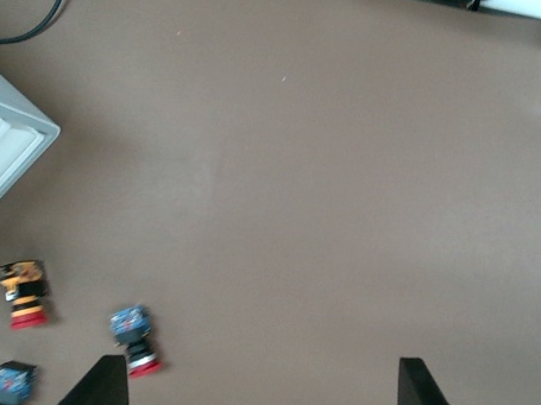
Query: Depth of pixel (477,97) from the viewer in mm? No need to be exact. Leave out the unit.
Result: 543
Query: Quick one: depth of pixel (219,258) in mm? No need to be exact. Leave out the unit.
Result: 552
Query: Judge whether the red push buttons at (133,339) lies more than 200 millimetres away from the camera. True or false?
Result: True
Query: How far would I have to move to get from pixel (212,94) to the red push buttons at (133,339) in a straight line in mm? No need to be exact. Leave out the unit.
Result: 299
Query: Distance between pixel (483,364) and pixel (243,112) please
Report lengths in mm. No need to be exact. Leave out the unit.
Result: 415
